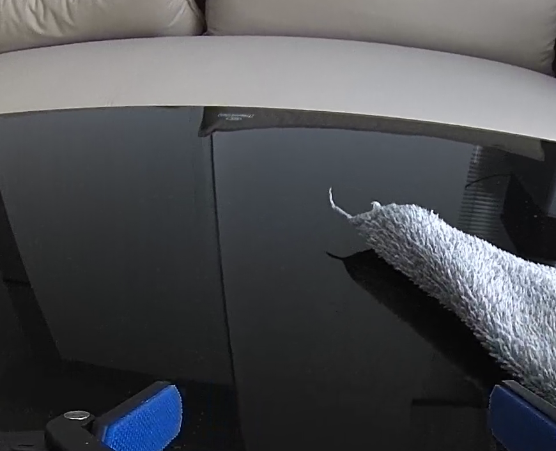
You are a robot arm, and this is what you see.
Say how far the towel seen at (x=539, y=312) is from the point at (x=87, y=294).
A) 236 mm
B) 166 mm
A)
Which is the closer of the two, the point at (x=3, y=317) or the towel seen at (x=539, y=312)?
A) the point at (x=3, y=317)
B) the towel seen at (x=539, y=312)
B)
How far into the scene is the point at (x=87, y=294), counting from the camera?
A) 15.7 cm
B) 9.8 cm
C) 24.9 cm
C)
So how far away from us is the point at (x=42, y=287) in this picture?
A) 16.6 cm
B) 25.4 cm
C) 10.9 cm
B)
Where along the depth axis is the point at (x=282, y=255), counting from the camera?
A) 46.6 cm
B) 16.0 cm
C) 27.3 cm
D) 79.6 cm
C)
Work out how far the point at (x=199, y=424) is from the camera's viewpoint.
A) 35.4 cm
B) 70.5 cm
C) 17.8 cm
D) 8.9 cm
C)
